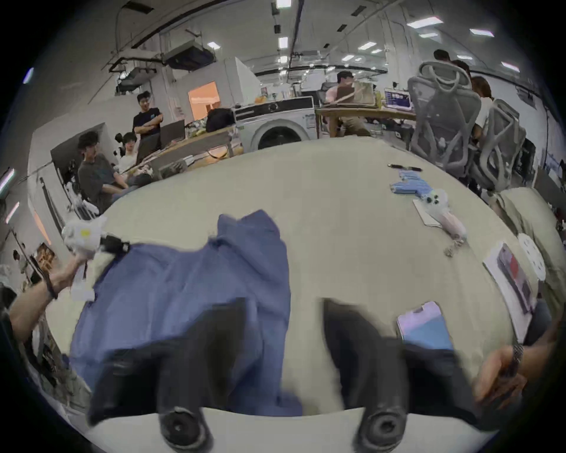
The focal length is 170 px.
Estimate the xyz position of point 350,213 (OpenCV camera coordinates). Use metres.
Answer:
(0.135, -0.027, 0.318)

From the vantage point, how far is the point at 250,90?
16.885ft

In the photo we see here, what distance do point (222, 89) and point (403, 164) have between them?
6.266 m

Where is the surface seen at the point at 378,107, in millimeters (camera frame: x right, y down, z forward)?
(756, -942, 957)

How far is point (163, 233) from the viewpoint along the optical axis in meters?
0.387

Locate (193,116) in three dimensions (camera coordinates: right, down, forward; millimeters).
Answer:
(-3195, -3928, 4584)

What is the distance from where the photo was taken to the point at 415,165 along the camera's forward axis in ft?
1.494

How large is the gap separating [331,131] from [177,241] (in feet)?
4.135

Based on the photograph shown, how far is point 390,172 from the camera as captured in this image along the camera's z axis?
1.410 feet

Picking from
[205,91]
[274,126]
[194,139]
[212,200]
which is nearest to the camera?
[212,200]

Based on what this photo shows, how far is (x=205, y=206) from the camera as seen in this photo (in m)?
0.452

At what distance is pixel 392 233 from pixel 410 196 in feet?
0.518

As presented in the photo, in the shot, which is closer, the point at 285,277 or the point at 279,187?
the point at 285,277

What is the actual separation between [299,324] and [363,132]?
7.260ft

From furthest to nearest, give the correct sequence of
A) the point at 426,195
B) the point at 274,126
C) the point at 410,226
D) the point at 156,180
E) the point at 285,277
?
the point at 156,180 → the point at 274,126 → the point at 426,195 → the point at 410,226 → the point at 285,277

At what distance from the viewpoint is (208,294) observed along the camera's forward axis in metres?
0.203

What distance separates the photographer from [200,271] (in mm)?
231

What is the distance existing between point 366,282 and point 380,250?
0.215ft

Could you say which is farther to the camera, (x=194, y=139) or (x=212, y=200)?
(x=194, y=139)

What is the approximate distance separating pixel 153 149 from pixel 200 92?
17.349ft

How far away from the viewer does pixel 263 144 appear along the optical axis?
1.199 metres

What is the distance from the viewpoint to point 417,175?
15.43 inches

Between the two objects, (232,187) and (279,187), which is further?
(232,187)
